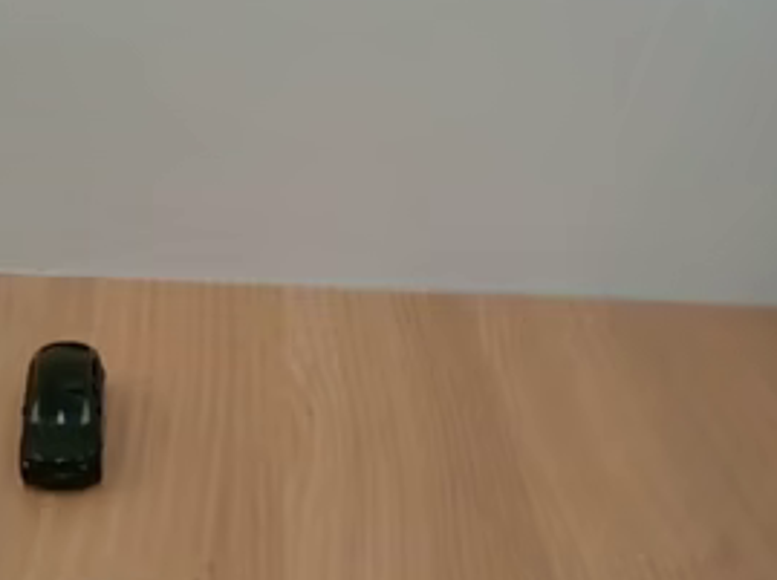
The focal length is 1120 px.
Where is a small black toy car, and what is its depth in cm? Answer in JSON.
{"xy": [62, 411], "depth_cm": 38.1}
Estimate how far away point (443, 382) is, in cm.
43.9
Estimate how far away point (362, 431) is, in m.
0.41
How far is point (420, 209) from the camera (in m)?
0.48
